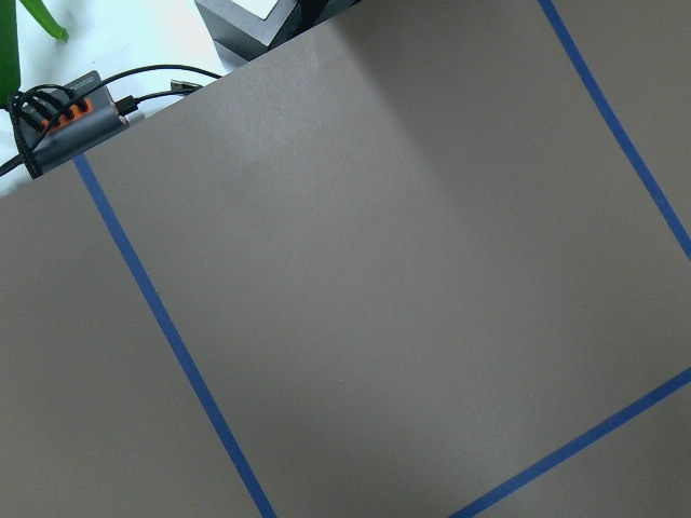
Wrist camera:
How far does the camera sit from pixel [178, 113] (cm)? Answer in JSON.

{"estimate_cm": 40.8}

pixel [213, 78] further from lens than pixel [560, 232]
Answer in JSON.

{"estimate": true}

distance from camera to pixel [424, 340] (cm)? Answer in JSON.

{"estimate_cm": 40.2}

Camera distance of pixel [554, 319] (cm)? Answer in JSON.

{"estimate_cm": 40.5}

